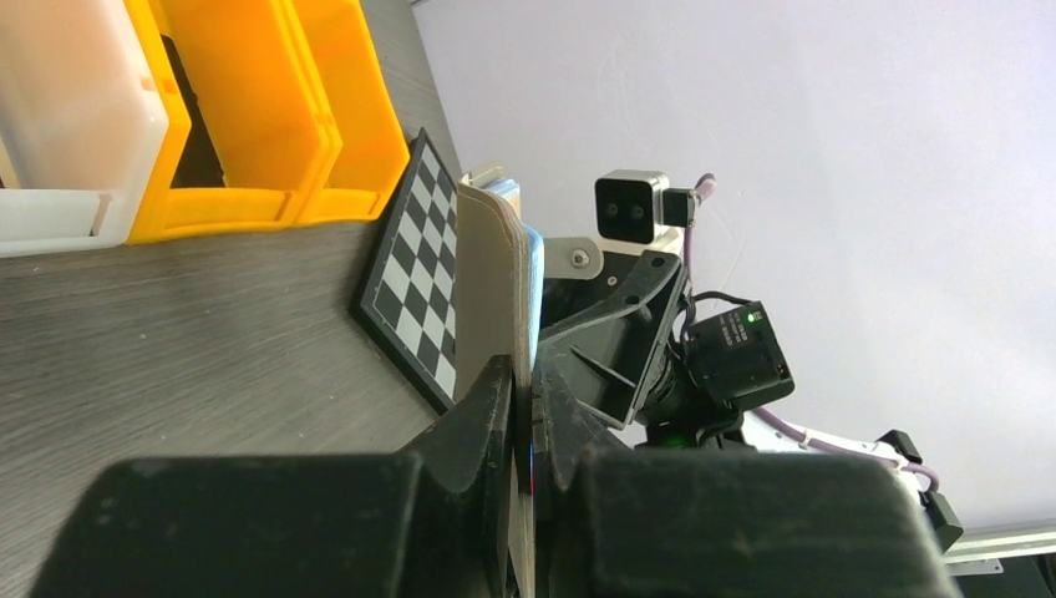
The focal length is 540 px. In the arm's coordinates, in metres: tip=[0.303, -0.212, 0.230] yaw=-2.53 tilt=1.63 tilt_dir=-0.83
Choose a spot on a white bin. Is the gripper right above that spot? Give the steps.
White bin: pixel (82, 111)
Going straight down, the gripper lands at: (8, 518)
Gap right in the picture ≈ -0.096 m, after correcting for the viewing angle (in raw pixels, the point is right of the landing spot)
Gap up in the picture ≈ 0.130 m
Picture right, in the arm's axes = (cos(yaw), sin(yaw)) = (cos(-2.53), sin(-2.53)) = (-0.819, -0.574)
Picture up, in the arm's axes = (-sin(yaw), cos(yaw)) = (0.574, -0.819)
Move = gap right × picture right + gap up × picture up = -0.096 × (-0.819, -0.574) + 0.130 × (0.574, -0.819) = (0.153, -0.051) m
Target = tip + move = (0.303, -0.212) + (0.153, -0.051) = (0.456, -0.263) m
Distance to move = √(0.153² + (-0.051)²) = 0.161 m
Lined up (within 0.02 m)? 0.161 ≥ 0.02, so no
